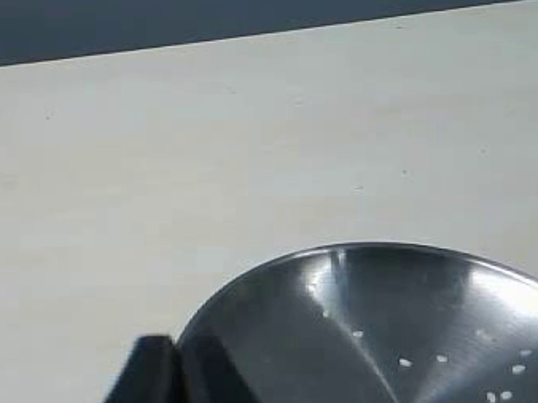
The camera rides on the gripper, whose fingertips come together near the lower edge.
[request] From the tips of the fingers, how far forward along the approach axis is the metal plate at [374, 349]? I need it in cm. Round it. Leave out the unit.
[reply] 21
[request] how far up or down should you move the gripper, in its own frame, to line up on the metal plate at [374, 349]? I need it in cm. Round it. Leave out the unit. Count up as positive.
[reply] -13
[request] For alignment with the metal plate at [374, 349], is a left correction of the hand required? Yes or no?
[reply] No.
